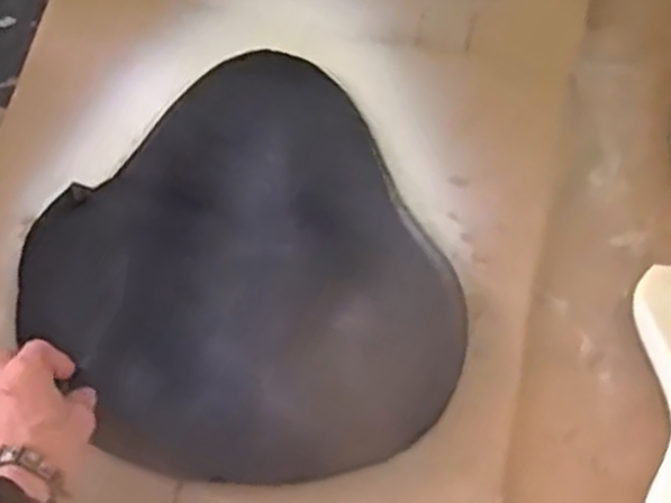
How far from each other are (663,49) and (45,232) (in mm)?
555

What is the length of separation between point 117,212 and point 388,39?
11.31 inches

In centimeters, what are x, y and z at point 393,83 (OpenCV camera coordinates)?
(5.2, -15.0, 78.2)

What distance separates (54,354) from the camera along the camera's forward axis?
0.655m

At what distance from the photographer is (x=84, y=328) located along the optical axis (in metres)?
0.678

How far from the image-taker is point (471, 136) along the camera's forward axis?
765mm

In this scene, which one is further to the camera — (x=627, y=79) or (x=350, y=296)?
(x=627, y=79)

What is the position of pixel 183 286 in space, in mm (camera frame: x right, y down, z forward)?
(-120, 28, 690)

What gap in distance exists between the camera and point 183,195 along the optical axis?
723 millimetres

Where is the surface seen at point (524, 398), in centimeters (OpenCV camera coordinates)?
(14.8, 11.5, 69.1)

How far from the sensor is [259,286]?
0.688 meters

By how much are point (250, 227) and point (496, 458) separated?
0.261 metres

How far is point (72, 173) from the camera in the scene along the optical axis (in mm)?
750

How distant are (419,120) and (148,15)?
0.879ft

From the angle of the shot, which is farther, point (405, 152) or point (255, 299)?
point (405, 152)

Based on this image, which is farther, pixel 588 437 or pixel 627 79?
pixel 627 79

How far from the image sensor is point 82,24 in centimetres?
80.2

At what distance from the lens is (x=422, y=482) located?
2.147 feet

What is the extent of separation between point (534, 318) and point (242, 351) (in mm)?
235

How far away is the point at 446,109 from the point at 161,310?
0.999ft

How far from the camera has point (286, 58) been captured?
79.0cm
